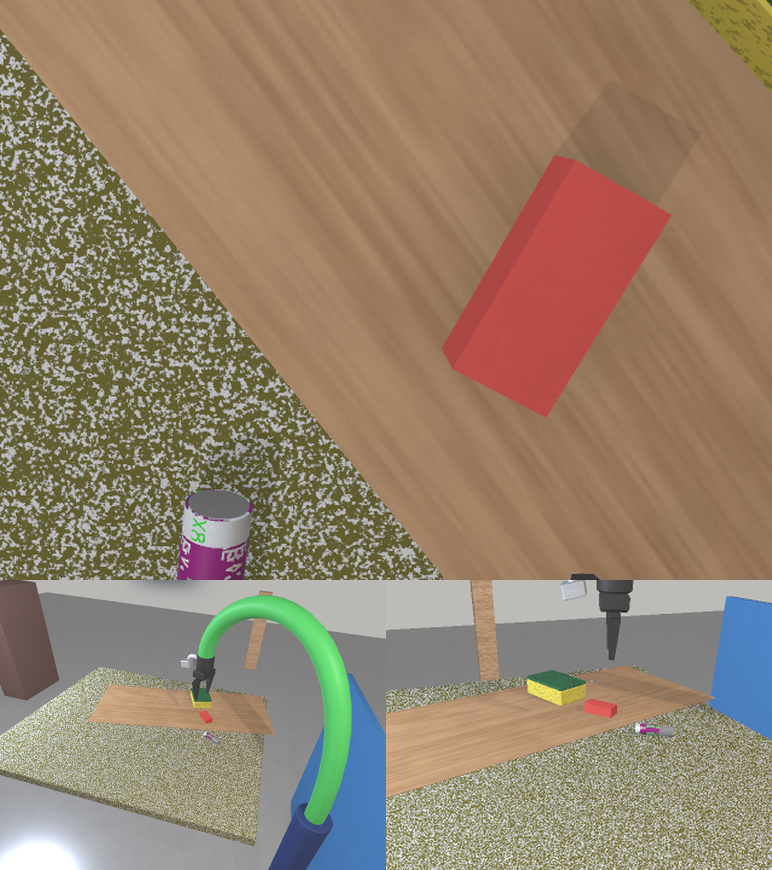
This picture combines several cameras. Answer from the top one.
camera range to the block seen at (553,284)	21.2 centimeters
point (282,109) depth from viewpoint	21.5 centimeters
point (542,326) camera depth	21.4 centimeters
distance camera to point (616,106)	22.2 centimeters
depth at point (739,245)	23.3 centimeters
